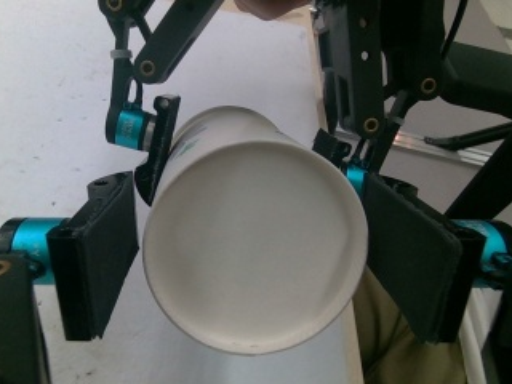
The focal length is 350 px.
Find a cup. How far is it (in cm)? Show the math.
Position in the image: (255, 236)
Endpoints: (216, 348), (292, 141)
Apparent size = sqrt((292 - 216)^2 + (348 - 141)^2) = 221 px
Physical size ≈ 5.0 cm
Distance = focal length * physical size / apparent size = 350 * 5.0 / 221 = 7.9 cm
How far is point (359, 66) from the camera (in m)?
0.117
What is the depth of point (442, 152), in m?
1.145
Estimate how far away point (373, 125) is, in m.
0.127
